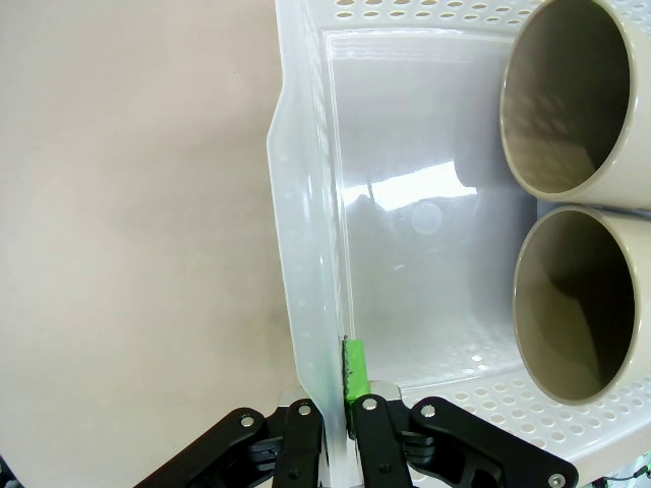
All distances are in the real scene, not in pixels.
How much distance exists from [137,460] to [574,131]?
1.170 ft

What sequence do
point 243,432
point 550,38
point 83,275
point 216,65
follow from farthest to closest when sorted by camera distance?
1. point 83,275
2. point 216,65
3. point 550,38
4. point 243,432

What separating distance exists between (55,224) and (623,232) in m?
0.280

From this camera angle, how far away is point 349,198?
17.2 cm

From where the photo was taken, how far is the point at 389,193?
0.561ft

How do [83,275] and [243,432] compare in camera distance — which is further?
[83,275]

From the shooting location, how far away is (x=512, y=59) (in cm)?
13.8

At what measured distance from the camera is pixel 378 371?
0.197 metres

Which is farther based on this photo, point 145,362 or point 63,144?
point 145,362

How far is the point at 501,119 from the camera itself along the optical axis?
5.84 inches

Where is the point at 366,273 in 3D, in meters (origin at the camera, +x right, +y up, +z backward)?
(0.021, -0.012, -0.182)

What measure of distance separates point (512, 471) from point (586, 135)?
157 mm

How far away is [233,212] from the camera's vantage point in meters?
0.177

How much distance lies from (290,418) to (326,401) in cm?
1.2

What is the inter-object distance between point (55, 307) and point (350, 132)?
0.691ft

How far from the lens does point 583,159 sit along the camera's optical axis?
144 mm

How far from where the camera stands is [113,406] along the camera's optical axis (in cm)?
21.2

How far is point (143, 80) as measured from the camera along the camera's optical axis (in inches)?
6.25

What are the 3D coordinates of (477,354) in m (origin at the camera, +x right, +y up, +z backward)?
(0.087, -0.060, -0.193)

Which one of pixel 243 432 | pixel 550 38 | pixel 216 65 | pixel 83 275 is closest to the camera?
pixel 243 432

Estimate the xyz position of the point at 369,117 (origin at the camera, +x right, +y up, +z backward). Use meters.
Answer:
(0.021, 0.061, -0.162)

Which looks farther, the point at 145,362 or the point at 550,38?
the point at 145,362

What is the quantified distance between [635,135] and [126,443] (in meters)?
0.336
